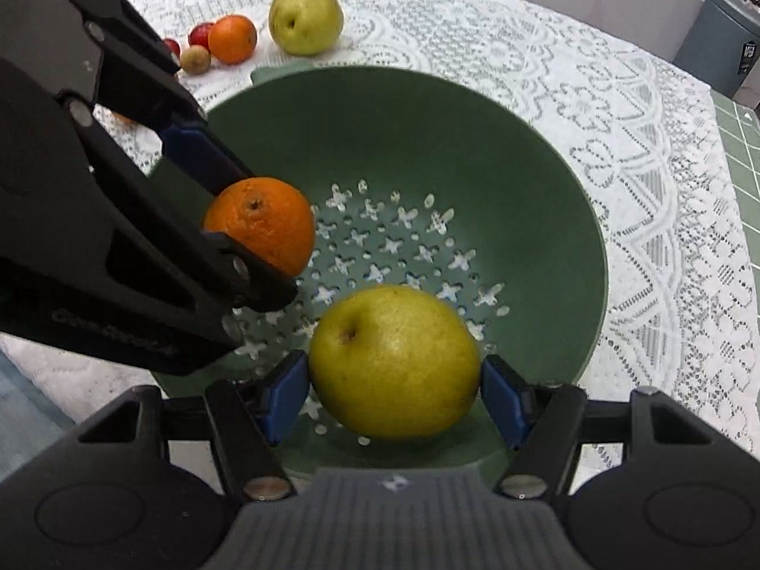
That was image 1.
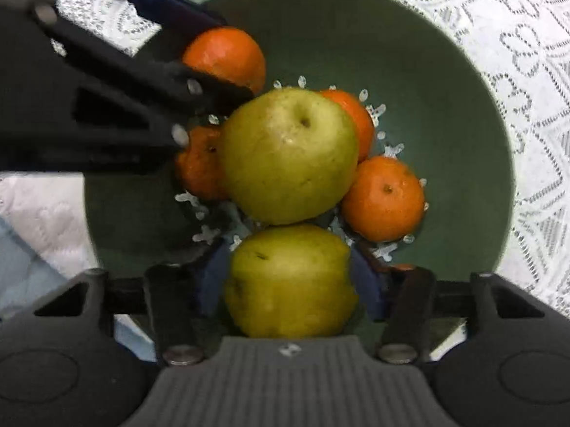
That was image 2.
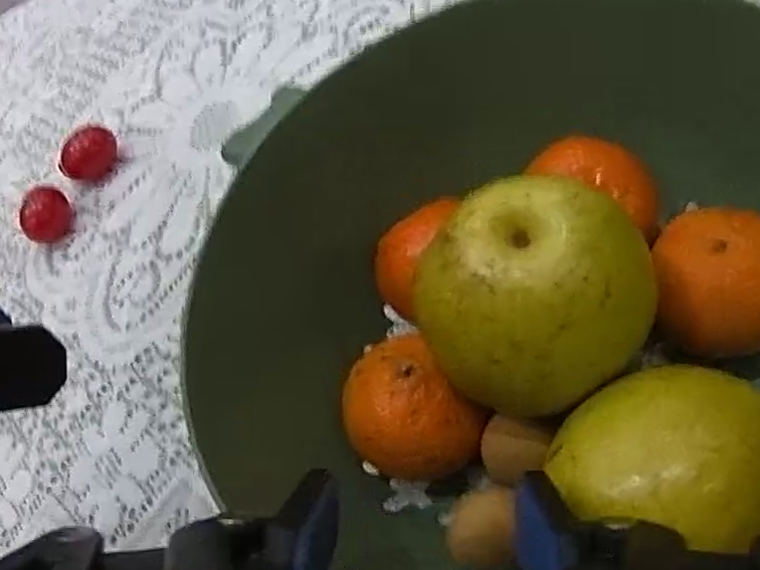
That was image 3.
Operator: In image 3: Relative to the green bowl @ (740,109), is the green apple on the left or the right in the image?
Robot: left
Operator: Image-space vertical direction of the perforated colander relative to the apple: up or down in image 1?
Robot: up
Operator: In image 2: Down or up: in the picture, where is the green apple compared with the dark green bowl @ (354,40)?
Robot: down
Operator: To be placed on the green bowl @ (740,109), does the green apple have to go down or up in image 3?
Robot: up
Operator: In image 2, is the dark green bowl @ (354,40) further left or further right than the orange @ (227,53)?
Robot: right
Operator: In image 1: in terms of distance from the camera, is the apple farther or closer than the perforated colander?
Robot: closer
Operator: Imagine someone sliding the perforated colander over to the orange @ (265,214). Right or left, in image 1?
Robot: left
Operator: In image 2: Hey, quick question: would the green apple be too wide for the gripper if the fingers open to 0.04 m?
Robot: yes
